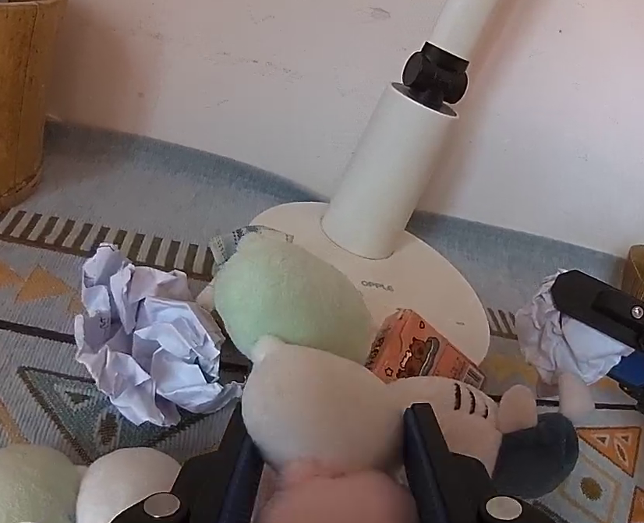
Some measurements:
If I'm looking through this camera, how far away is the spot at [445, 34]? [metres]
0.239 metres from the camera.
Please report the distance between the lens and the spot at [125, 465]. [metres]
Looks like 0.121 metres.
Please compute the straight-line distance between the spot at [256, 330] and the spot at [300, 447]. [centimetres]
I'd say 3.6 centimetres.
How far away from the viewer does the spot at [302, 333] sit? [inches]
5.0 inches from the camera.
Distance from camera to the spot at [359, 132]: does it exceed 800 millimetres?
No
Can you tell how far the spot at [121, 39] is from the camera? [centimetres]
27.7 centimetres or so.
